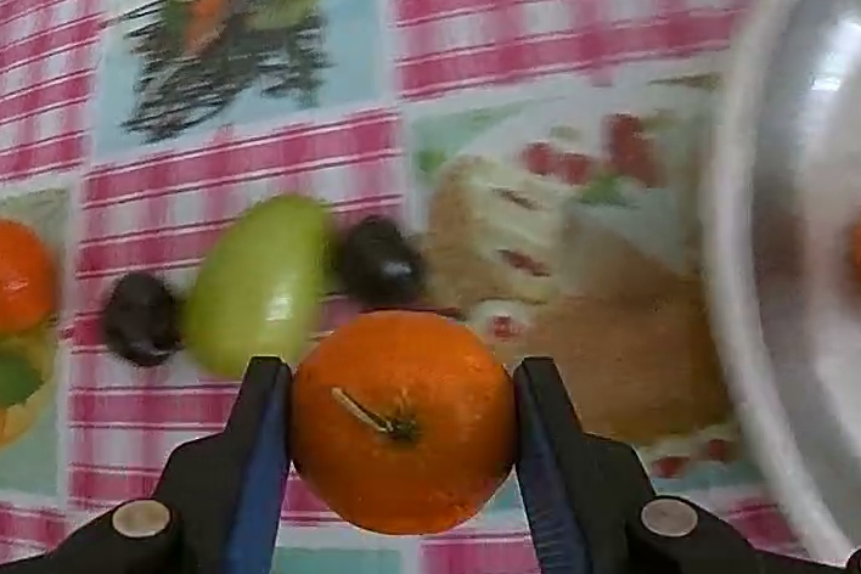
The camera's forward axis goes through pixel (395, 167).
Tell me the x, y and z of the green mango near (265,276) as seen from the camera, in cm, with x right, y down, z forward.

(-3.4, 2.3, 19.3)

